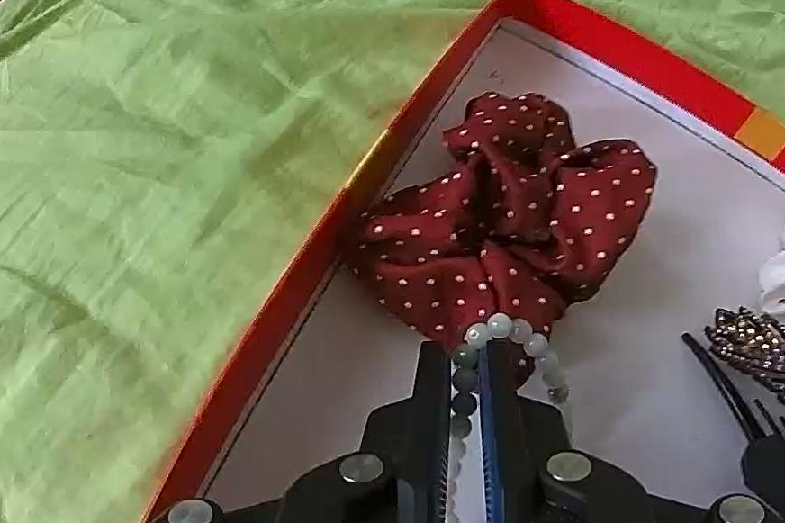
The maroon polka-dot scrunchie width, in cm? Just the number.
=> 7.6
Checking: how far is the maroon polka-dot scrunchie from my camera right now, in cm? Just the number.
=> 15.4
